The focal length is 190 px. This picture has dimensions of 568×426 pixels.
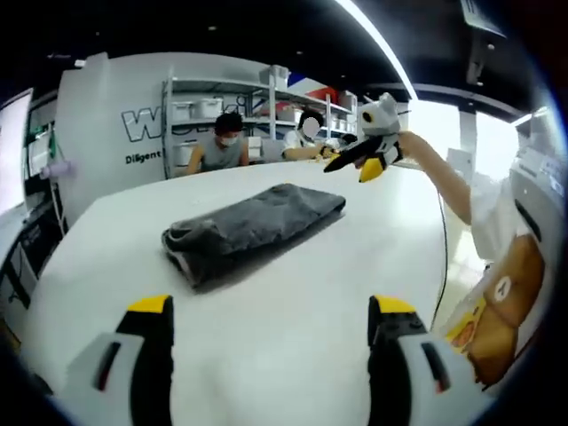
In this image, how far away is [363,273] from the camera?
0.760 ft

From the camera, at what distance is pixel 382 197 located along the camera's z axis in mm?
580

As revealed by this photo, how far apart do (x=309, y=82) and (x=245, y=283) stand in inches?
193.35

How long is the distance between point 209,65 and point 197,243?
3.181 metres

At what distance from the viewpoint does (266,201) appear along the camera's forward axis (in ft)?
1.339

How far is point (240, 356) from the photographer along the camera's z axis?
127 mm

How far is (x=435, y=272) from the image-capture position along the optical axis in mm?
207

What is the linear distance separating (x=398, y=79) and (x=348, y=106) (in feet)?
6.243

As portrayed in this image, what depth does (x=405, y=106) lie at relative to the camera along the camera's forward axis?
4380 millimetres

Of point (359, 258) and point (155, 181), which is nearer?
point (359, 258)

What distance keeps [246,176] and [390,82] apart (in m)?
5.798

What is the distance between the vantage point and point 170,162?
2.086 meters

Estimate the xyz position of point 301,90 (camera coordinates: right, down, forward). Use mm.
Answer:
(480, -2870, 3656)

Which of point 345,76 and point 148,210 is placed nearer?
point 148,210

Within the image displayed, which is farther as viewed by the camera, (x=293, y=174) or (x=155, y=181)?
(x=155, y=181)

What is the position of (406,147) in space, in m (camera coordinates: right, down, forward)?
(0.256, -0.134, 0.300)

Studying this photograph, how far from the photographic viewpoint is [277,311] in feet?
0.591
